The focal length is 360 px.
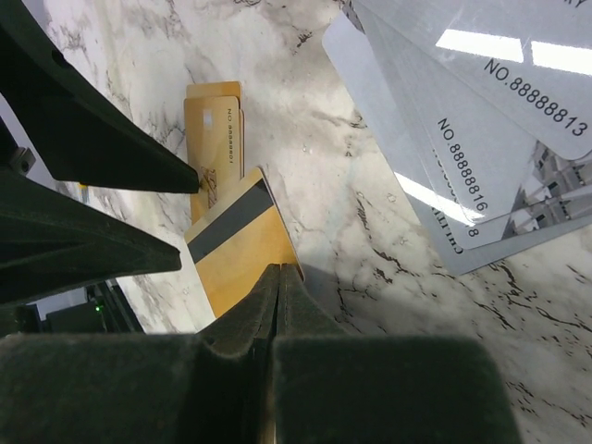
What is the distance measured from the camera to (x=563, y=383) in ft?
0.273

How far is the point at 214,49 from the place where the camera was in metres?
0.169

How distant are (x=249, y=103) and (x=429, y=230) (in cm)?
9.6

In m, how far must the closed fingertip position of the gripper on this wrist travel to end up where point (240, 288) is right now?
0.045

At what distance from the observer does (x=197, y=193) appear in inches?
8.02

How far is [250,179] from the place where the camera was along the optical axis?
164 mm

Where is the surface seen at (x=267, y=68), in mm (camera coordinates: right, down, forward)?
(-12, -61, 142)

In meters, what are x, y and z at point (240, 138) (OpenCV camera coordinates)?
(-0.026, -0.038, 0.163)

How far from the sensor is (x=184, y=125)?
0.677 ft

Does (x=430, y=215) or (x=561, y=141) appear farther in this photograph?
(x=430, y=215)

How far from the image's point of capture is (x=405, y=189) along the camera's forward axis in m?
0.105

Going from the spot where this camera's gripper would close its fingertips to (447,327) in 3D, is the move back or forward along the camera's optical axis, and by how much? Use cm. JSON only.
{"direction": "back", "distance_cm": 4.6}

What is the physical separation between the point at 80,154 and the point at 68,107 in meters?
0.025

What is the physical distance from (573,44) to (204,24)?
0.153 m

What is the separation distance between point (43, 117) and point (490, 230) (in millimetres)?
180

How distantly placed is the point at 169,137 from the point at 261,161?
0.316 ft

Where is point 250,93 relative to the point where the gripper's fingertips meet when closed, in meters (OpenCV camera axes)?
(-0.014, -0.075, 0.005)

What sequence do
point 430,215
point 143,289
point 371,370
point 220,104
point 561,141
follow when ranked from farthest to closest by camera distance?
1. point 143,289
2. point 220,104
3. point 430,215
4. point 561,141
5. point 371,370

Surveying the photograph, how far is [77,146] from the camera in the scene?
6.66 inches

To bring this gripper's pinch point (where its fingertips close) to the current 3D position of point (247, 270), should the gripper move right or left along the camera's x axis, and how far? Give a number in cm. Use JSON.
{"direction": "left", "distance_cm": 1.9}

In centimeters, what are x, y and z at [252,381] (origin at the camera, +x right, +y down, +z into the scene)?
(-0.7, 2.3, 5.2)

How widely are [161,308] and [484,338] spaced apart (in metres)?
0.263

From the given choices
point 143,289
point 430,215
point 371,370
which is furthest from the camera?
point 143,289

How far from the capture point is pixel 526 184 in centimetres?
8.1

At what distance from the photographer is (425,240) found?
0.341 feet
